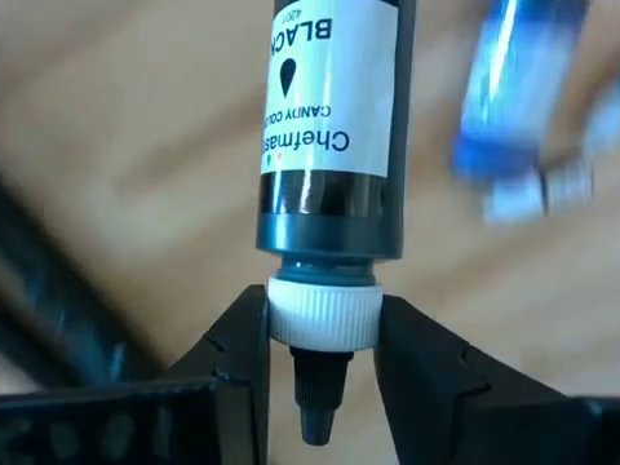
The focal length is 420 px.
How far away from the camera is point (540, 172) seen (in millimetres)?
211

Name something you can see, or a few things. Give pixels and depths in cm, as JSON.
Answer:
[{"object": "black food-coloring bottle", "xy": [331, 129], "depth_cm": 8.6}]

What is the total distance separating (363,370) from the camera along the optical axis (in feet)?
0.890

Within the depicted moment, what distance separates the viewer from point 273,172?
3.62 inches

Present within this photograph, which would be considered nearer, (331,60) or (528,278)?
(331,60)

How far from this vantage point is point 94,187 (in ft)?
0.682

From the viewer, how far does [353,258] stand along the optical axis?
0.088m

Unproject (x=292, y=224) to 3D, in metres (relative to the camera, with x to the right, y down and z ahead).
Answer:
(-0.004, -0.002, 0.088)

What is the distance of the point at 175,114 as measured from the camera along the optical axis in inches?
7.61

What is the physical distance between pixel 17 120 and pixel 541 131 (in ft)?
0.774

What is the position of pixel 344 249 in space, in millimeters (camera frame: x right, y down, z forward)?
(7, 4, 86)

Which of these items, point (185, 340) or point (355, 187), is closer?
point (355, 187)

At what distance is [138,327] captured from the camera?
24.9 centimetres

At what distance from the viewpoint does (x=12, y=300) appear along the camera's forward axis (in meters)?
0.225

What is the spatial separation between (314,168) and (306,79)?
0.019m

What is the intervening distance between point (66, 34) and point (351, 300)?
0.175 metres

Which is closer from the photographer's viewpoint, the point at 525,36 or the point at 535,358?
the point at 525,36

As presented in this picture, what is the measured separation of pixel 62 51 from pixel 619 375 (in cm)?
37.5
